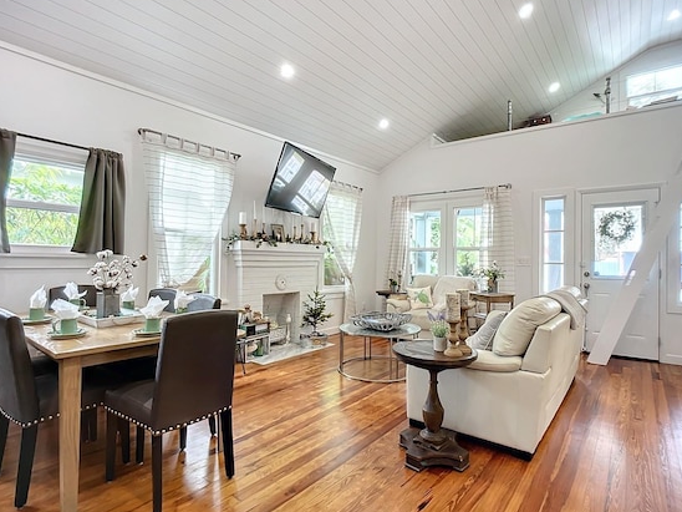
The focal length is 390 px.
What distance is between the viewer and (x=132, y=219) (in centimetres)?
379

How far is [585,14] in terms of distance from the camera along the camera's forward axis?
4625 millimetres

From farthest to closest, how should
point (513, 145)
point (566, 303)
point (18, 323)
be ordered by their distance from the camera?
point (513, 145), point (566, 303), point (18, 323)

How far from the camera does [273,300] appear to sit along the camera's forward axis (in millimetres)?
5398

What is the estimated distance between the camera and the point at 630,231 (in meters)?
4.76

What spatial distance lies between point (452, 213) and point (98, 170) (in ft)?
15.4

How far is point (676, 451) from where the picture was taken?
240cm

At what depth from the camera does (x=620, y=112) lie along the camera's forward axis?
4.81 meters

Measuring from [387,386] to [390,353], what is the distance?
4.19 ft

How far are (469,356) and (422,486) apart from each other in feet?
2.41

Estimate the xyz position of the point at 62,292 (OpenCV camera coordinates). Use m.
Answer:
(-2.13, 0.28, 3.07)

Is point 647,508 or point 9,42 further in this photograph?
point 9,42

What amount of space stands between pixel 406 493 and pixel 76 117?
381 centimetres

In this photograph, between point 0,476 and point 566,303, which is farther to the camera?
point 566,303

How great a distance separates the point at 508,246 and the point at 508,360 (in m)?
3.44

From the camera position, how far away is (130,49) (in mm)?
3405

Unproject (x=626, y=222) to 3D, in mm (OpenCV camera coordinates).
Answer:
(3560, -416, 4784)

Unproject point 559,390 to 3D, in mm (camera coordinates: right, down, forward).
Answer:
(1686, 1037, 2963)

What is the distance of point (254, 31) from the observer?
359 cm

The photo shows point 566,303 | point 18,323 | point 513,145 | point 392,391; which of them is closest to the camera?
point 18,323

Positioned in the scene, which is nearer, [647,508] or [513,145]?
[647,508]

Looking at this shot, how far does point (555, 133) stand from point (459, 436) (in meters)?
4.45

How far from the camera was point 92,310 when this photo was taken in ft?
9.19
